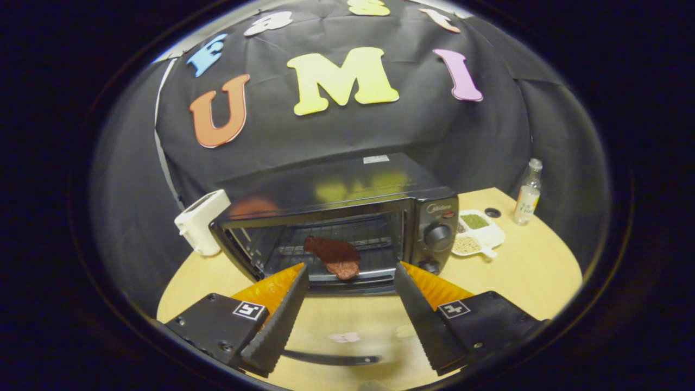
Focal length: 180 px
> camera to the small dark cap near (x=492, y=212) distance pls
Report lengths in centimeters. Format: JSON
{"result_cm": 37.8}
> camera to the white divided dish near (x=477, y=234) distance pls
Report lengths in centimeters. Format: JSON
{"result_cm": 31.3}
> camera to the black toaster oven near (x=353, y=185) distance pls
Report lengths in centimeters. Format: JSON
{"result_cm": 21.7}
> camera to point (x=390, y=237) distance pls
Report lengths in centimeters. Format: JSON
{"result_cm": 31.9}
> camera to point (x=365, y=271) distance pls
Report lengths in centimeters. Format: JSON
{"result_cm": 26.4}
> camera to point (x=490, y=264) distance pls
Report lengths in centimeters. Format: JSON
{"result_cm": 23.7}
